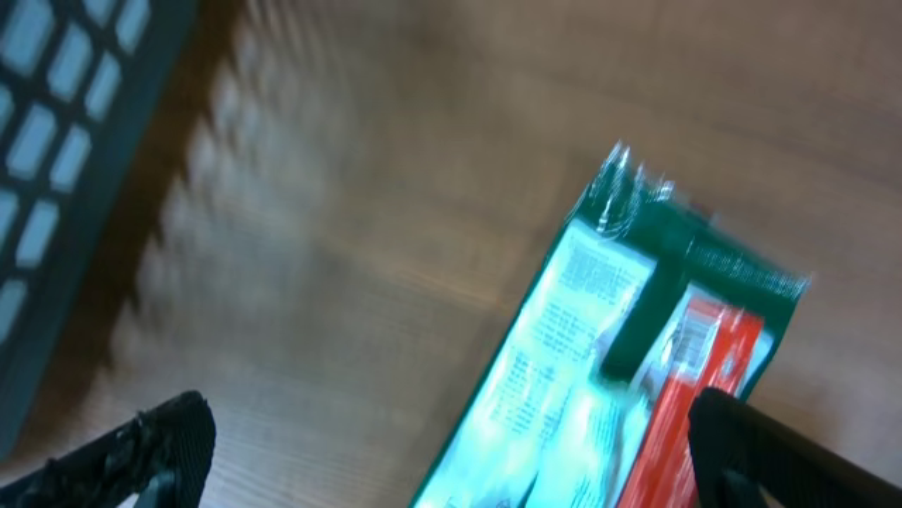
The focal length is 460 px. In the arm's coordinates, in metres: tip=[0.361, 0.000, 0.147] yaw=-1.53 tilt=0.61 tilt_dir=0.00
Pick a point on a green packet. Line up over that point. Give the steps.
Green packet: at (637, 251)
Where the gripper would land: (444, 362)
Error right in the picture ~ 0.105 m
Error up in the picture ~ 0.061 m
Picture right, in the arm's axes = (cos(yaw), sin(yaw)) = (cos(-1.53), sin(-1.53)) = (0.041, -0.999)
Picture up, in the arm's axes = (-sin(yaw), cos(yaw)) = (0.999, 0.041)
Move = error right * picture right + error up * picture up = 0.105 * (0.041, -0.999) + 0.061 * (0.999, 0.041) = (0.065, -0.102) m
Goal = tip + move = (0.361, 0.000) + (0.065, -0.102) = (0.426, -0.102) m
Length of the move = sqrt(0.065**2 + (-0.102)**2) = 0.121 m
Already lined up (within 0.02 m)? 0.121 >= 0.02, so no
